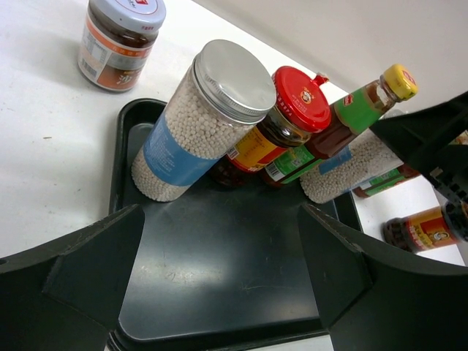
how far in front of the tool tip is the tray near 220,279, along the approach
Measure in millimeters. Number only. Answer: 19
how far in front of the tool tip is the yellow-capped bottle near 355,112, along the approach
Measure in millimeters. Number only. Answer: 138
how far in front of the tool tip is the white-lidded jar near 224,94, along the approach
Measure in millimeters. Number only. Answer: 59
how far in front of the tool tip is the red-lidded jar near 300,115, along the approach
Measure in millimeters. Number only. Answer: 102
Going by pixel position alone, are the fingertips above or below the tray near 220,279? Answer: above
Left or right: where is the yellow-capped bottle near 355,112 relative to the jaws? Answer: right
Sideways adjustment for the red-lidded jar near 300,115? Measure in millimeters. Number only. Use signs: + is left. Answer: -62
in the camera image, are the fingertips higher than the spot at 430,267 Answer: yes
